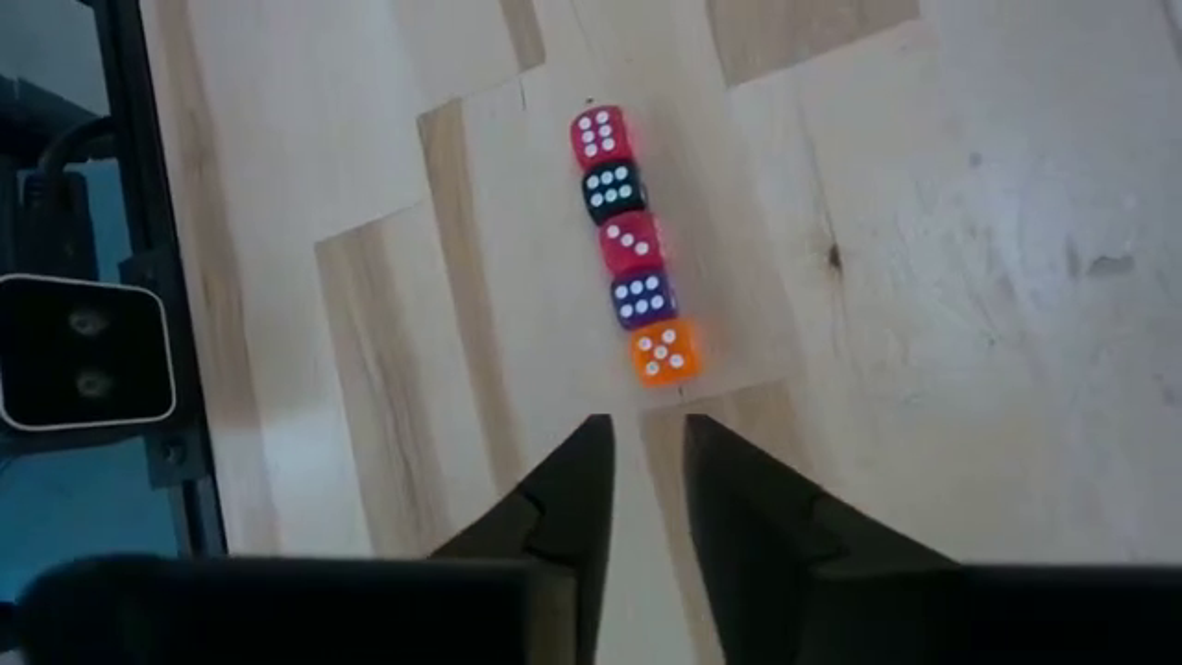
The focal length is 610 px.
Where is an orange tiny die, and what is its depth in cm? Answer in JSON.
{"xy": [662, 350], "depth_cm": 14.0}
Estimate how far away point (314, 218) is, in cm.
18.9
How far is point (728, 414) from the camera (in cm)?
14.8
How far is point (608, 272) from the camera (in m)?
0.159
